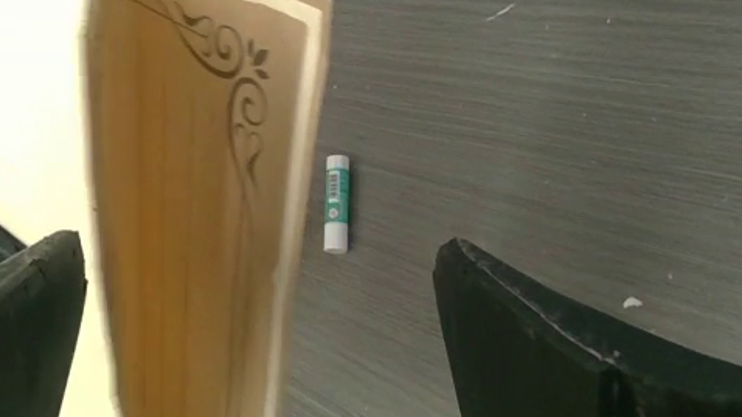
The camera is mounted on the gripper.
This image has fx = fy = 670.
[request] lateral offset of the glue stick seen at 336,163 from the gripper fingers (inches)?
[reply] From here, 2.3 in to the right.
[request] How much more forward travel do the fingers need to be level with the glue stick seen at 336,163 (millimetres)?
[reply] Close to 291 mm.
